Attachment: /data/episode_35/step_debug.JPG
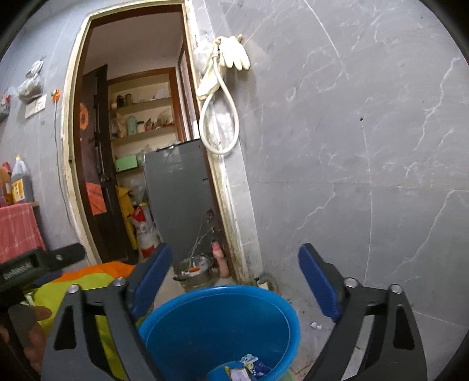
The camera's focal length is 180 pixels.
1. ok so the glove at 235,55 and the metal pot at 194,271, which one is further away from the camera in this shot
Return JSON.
{"result": "metal pot"}
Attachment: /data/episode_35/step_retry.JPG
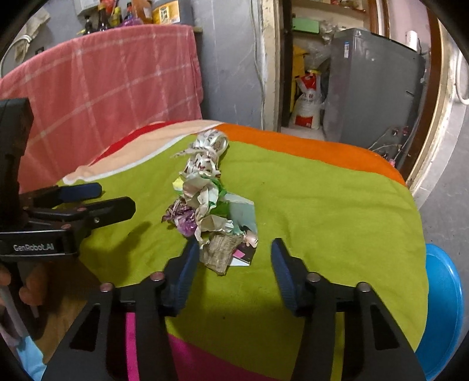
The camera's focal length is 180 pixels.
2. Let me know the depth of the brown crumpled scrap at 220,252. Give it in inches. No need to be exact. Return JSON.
{"result_in": 5}
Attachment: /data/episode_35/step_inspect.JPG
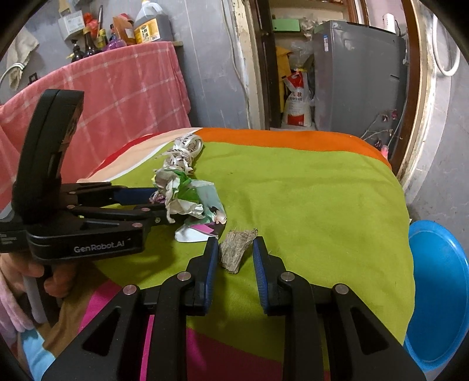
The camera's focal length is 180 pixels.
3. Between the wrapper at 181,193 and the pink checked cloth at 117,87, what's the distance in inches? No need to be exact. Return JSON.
{"result_in": 15}
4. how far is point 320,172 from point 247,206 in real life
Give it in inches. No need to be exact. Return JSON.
{"result_in": 3}
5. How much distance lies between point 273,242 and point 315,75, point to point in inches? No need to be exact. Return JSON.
{"result_in": 54}
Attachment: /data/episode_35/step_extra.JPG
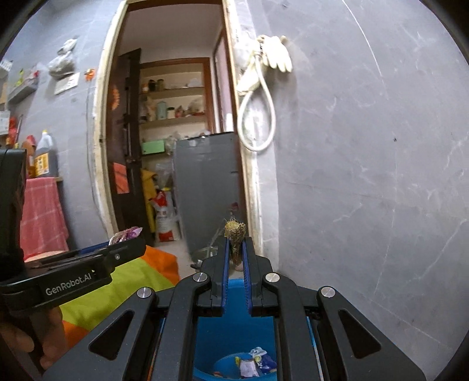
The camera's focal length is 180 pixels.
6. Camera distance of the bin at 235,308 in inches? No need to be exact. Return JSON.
{"result_in": 15}
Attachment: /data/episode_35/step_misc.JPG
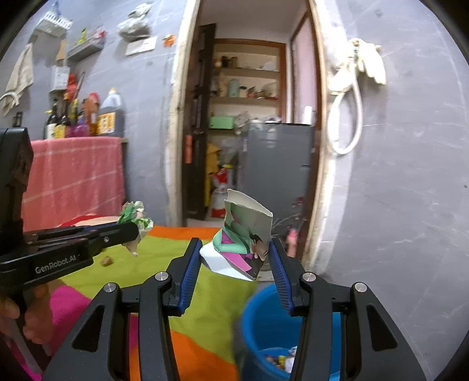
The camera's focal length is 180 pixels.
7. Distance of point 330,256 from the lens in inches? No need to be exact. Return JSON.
{"result_in": 34}
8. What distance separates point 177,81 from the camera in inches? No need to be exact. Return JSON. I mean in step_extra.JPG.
{"result_in": 73}
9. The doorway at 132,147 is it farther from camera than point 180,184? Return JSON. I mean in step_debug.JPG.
{"result": true}
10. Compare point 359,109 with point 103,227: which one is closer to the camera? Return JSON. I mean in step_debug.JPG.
{"result": "point 359,109"}
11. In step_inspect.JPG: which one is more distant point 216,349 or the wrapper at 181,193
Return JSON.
{"result": "wrapper at 181,193"}
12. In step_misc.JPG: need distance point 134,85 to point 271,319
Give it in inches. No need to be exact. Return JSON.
{"result_in": 41}
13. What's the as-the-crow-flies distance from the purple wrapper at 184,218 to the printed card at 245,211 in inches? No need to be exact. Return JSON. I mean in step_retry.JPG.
{"result_in": 2}
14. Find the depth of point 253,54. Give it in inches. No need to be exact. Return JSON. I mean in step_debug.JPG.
{"result_in": 21}
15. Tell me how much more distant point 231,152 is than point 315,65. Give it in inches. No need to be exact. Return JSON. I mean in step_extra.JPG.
{"result_in": 30}
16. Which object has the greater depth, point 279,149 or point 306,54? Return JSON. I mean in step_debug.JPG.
{"result": "point 279,149"}
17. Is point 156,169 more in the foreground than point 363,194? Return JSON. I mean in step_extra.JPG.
{"result": false}
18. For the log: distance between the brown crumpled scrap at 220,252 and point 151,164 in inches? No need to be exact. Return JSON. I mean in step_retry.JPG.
{"result_in": 6}
